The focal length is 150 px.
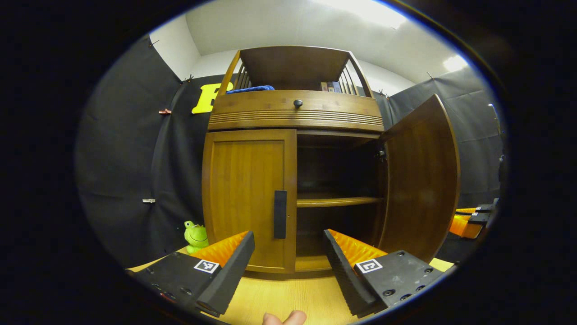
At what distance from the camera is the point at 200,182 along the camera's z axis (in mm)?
843

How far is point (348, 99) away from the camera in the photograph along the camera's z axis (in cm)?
41.0

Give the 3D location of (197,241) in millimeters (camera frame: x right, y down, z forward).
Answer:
(-391, 376, 450)

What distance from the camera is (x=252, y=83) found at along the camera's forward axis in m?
0.851

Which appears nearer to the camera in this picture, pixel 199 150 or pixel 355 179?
pixel 355 179

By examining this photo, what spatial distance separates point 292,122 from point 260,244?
17.25 inches

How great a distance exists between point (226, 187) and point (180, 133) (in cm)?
81.0

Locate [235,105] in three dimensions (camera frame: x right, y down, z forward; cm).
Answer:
(-17.6, -22.2, 42.2)

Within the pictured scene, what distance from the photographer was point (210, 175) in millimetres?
391

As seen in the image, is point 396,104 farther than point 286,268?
Yes

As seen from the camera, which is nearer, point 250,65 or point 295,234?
point 295,234

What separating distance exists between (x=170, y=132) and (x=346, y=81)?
1252 mm

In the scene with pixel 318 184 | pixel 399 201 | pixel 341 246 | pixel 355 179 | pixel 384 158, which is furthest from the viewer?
pixel 318 184

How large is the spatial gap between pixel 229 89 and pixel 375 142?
42.43 inches

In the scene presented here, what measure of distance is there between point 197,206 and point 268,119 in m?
0.862

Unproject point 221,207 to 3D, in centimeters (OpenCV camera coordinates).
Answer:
(-20.4, 14.9, 38.8)

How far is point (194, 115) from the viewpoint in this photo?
85.5 centimetres

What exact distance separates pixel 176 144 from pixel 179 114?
10.92 inches

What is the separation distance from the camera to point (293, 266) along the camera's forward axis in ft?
1.232

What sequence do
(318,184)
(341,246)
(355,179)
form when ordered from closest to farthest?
(341,246), (355,179), (318,184)

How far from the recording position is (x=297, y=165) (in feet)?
2.498

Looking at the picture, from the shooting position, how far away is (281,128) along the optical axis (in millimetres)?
416

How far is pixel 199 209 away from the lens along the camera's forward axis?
2.731 ft
